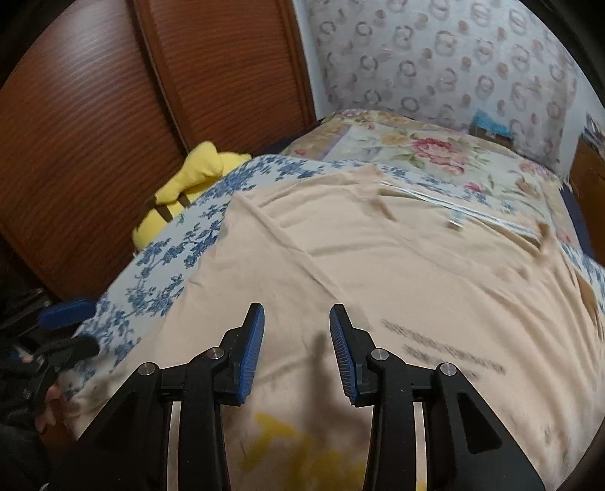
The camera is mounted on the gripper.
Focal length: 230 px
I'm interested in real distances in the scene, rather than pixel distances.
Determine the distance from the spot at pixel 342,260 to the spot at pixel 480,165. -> About 0.999 m
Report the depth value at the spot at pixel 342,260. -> About 0.196 m
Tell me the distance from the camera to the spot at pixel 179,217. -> About 0.295 m
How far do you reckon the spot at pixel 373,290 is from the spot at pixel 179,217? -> About 0.266 m
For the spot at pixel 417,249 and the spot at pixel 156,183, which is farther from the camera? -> The spot at pixel 156,183
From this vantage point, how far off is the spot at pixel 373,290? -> About 0.172 m
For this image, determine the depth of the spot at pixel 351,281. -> About 0.181 m
